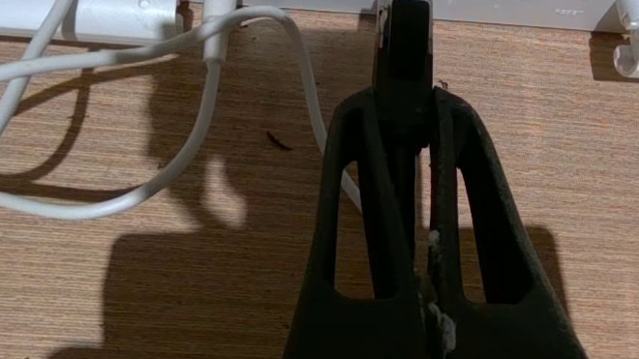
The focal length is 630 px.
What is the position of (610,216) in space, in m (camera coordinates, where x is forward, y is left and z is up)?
(0.174, -0.082, -0.010)

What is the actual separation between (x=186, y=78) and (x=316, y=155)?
0.04 meters

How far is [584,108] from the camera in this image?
0.599 feet

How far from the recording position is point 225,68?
17.2cm

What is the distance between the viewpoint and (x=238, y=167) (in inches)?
6.46

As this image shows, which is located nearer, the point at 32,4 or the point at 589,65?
the point at 32,4

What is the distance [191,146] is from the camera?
0.15 m

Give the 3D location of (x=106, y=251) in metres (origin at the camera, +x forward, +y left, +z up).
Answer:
(0.157, 0.052, -0.017)

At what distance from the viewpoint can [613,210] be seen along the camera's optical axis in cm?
17.4

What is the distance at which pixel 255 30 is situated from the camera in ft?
0.58

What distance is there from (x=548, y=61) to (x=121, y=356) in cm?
14.3

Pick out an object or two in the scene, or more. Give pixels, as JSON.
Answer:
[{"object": "ethernet cable", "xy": [405, 38]}]

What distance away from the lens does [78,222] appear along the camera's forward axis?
159mm

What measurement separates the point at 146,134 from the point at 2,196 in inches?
1.55

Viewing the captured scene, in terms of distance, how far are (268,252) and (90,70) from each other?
0.07 meters

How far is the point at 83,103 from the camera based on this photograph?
0.17 metres
